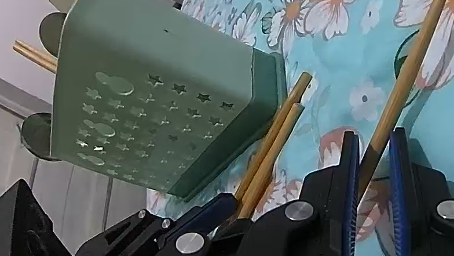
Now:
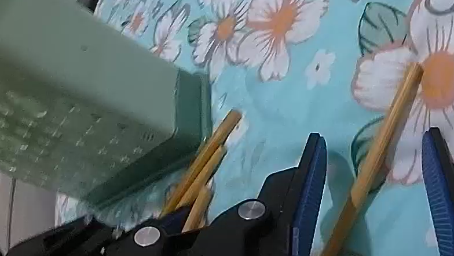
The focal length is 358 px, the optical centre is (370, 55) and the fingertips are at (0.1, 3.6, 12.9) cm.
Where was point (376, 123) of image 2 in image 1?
[412, 38]
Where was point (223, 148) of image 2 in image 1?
[297, 108]
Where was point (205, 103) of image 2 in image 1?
[280, 76]
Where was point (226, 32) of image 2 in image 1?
[294, 13]
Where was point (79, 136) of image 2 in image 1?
[164, 114]
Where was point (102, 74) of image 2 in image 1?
[184, 52]
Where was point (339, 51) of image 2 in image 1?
out of view
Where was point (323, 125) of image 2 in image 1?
[375, 57]
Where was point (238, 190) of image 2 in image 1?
[306, 136]
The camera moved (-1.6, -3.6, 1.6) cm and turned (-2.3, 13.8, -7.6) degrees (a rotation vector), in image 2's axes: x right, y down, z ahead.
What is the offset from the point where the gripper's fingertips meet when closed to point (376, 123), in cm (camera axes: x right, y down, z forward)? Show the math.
In image 1: (412, 38)
Lens distortion: small
Without the rotation = (412, 38) rotated by (2.3, -13.8, 7.6) degrees = (328, 24)
Shift in y = 24 - 123 = -99 px
Pixels from centre = 24 - 55 = -31 px
Depth = (focal length * move down - pixels from centre * move ahead) / shift = (358 * (-3.6) - (-31) * 1.6) / (-99) = (-1288.8 - (-49.6)) / (-99) = -1239.2 / (-99) = 12.5 cm
Right of the camera = (x - centre x) * depth / focal length = (376 - 370) * 12.5 / 358 = 0.2 cm
Down from the camera = (y - centre y) * depth / focal length = (123 - 55) * 12.5 / 358 = 2.4 cm
From the fingertips = (right, down, depth) - fingertips = (0.2, 2.4, 12.5) - (0.1, 3.6, 12.9) = (0.1, -1.2, -0.4) cm
Between the fingers? maybe
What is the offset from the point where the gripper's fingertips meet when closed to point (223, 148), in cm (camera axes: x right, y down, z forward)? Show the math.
In image 1: (297, 108)
Lens distortion: too large to triangulate
Depth by eye ~ 17.0 cm
Right of the camera ~ -7.6 cm
Down from the camera ~ 4.8 cm
From the fingertips = (right, down, depth) - fingertips = (-7.6, 4.8, 17.0) - (0.1, 3.6, 12.9) = (-7.7, 1.2, 4.1) cm
Between the fingers? no
